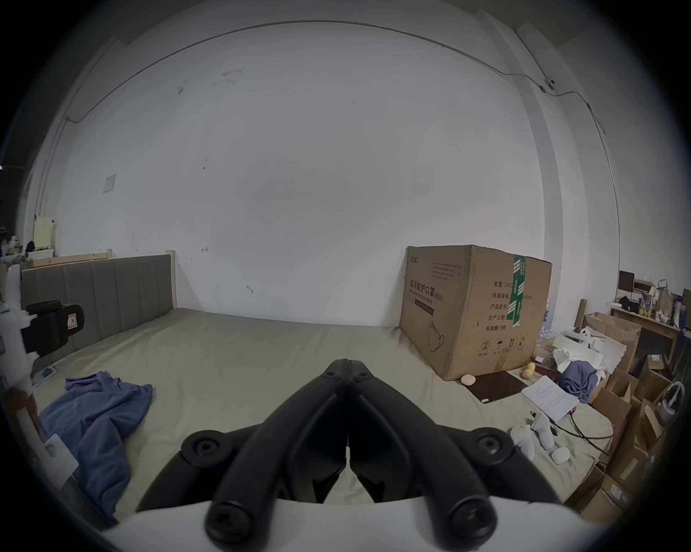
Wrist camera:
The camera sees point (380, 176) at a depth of 113 cm.
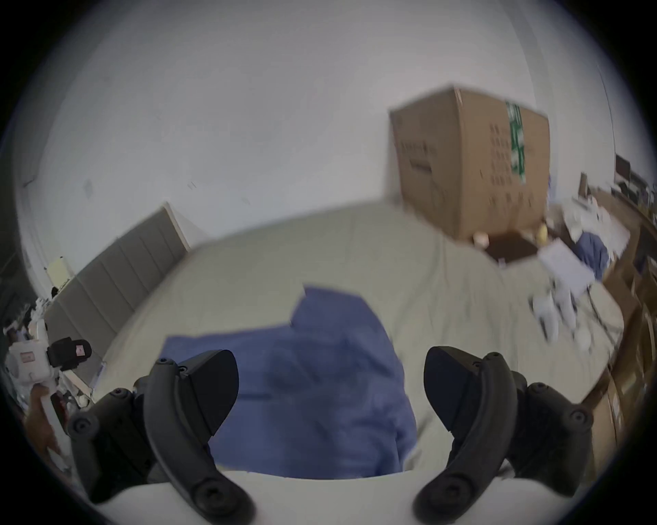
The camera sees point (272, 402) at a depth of 29 cm.
